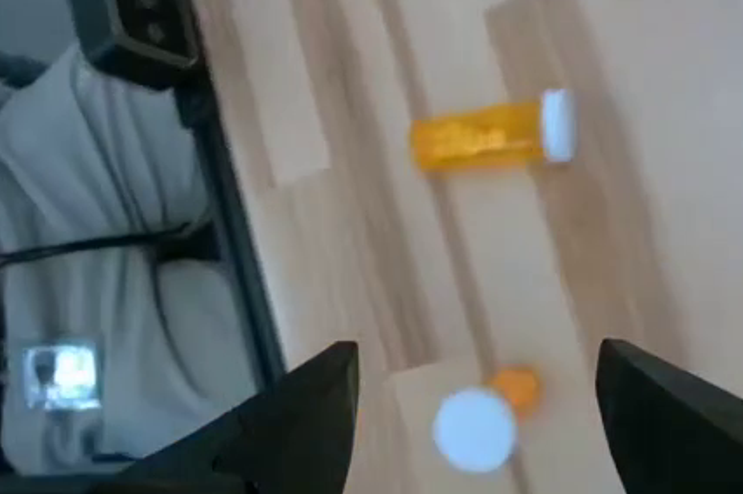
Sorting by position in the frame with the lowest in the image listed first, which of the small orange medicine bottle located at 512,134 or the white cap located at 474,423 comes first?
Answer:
the white cap
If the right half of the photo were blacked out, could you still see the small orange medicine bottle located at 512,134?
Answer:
no
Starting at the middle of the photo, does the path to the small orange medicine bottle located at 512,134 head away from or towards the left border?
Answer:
away from
